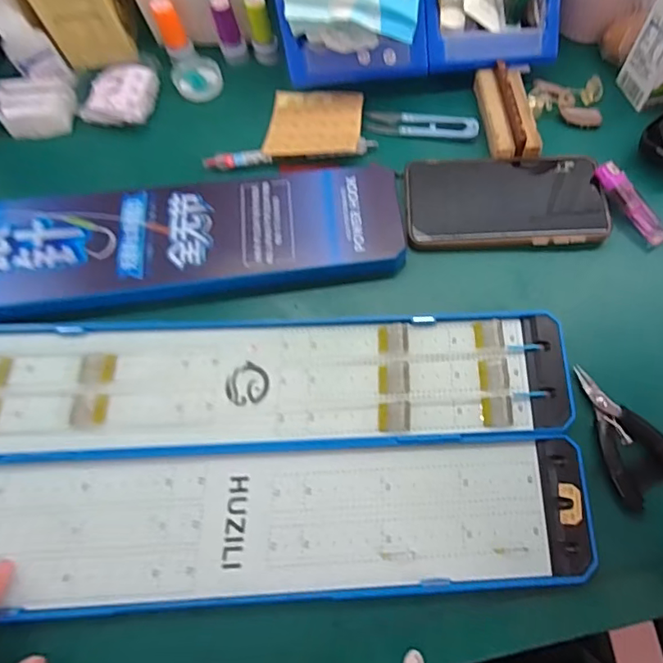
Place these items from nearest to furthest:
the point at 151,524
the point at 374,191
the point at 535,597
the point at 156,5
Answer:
the point at 535,597 → the point at 151,524 → the point at 374,191 → the point at 156,5

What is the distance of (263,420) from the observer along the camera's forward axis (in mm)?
386

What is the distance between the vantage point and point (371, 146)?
45.5 centimetres

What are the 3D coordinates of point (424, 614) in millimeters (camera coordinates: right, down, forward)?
(61, 170, 339)

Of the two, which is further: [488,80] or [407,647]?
[488,80]

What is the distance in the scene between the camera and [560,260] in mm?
403

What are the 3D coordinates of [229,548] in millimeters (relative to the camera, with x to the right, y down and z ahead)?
(-56, 131, 364)

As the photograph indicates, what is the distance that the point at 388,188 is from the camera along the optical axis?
41.8cm

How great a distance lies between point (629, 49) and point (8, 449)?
0.579 m

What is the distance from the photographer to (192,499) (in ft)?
1.234

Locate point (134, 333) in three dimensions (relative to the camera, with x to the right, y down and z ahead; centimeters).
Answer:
(-13.4, -0.2, 42.3)

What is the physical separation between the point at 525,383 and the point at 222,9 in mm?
405

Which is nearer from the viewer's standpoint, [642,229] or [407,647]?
[407,647]

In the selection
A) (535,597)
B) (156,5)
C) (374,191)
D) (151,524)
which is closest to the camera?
(535,597)

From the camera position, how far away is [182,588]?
36.2 centimetres

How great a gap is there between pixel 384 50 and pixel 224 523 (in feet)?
1.257

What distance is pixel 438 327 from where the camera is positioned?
1.272 ft

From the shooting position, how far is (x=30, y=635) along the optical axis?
36.5cm

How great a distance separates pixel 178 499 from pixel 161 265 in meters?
0.161

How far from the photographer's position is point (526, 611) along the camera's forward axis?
32.8 cm

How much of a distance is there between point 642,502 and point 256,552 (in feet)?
0.813

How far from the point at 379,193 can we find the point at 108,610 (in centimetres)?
32.2

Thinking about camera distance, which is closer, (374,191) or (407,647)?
(407,647)
